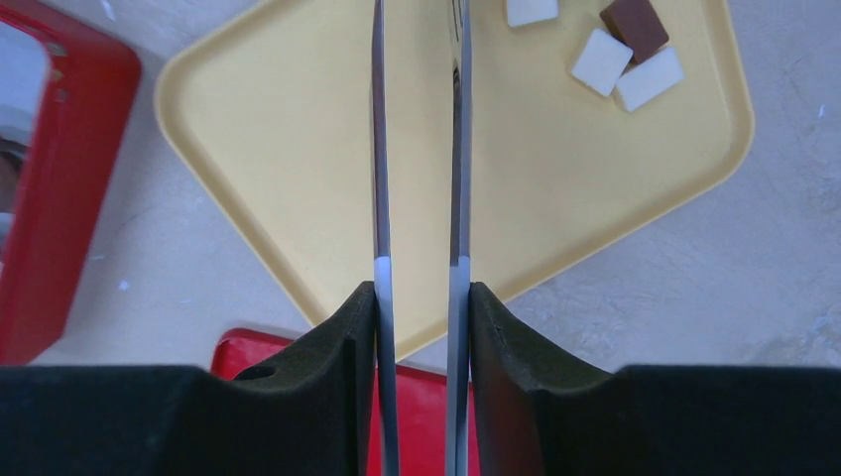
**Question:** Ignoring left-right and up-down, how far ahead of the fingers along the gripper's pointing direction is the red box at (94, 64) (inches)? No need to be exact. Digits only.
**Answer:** 4

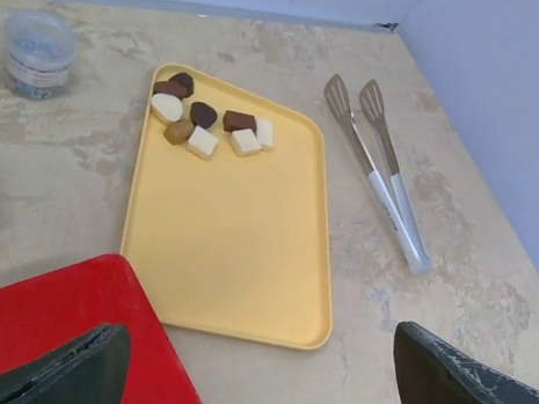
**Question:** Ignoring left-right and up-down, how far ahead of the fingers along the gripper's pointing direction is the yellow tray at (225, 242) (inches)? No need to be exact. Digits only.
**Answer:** 10

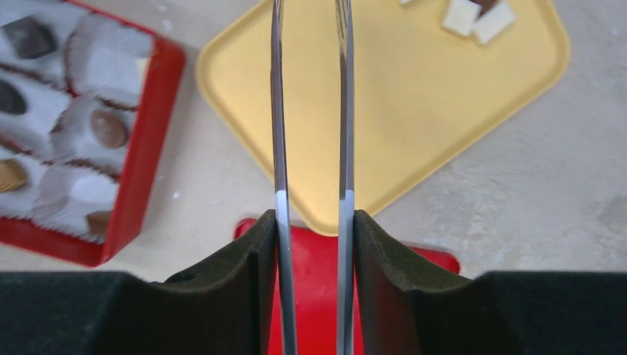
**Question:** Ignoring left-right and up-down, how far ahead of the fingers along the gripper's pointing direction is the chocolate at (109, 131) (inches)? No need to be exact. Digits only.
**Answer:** 5

